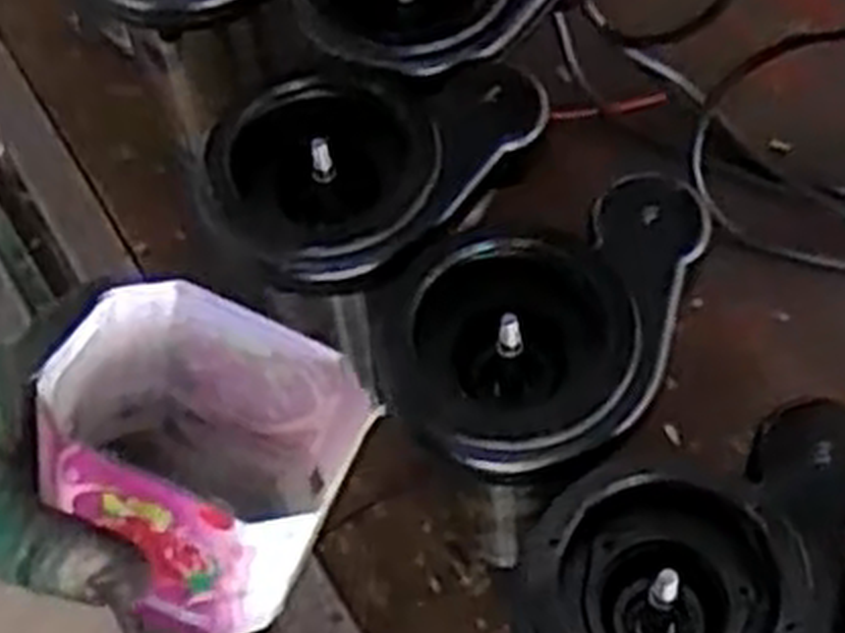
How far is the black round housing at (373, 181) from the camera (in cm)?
62.3
